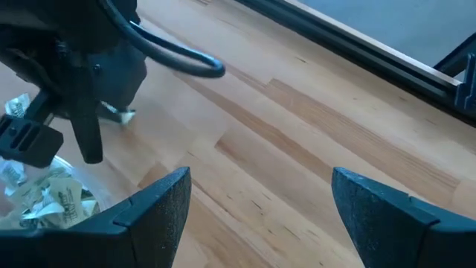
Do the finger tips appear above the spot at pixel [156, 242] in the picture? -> yes
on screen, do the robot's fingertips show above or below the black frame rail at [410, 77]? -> below
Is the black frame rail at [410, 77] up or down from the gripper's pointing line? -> up
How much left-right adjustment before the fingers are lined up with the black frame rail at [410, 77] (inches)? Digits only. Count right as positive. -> 6.8
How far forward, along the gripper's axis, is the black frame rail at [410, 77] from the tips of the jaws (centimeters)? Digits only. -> 17.2
